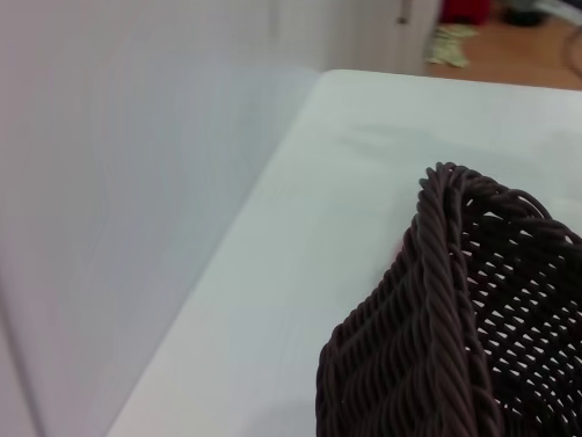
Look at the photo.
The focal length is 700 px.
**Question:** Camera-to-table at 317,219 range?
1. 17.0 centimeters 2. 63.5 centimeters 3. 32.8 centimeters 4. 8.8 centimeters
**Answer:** 2

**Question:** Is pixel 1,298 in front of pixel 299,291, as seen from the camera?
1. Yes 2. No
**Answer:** 1

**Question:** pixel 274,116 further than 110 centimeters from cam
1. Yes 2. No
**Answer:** 2

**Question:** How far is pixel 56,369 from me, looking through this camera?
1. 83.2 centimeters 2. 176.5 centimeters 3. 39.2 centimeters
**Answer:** 3

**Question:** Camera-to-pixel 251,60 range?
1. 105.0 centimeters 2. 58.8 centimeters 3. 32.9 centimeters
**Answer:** 2

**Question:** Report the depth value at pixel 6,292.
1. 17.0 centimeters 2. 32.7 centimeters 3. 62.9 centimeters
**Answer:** 2

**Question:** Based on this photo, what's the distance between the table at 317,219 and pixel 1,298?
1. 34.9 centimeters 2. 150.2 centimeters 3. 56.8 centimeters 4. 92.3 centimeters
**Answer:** 1

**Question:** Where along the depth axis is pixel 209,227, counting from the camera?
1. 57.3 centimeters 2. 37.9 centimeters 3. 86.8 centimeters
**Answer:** 1

